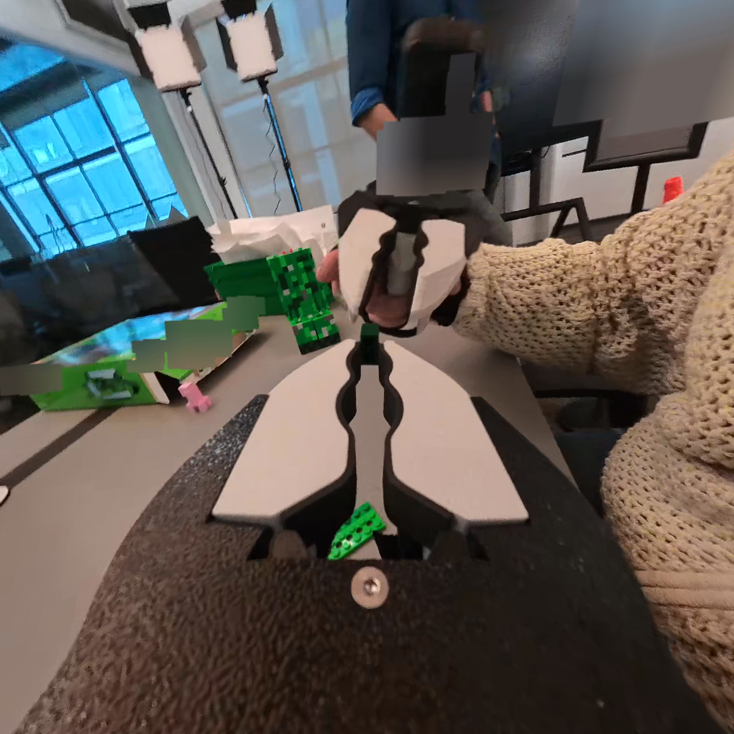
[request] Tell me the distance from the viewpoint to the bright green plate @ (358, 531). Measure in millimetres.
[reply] 217
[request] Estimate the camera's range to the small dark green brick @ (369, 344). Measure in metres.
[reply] 0.136
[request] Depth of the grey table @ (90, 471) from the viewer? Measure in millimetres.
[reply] 354
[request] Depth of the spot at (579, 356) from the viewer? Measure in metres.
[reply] 0.333
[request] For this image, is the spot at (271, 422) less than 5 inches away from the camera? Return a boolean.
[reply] true
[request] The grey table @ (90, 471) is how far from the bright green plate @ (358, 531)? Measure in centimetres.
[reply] 33.2
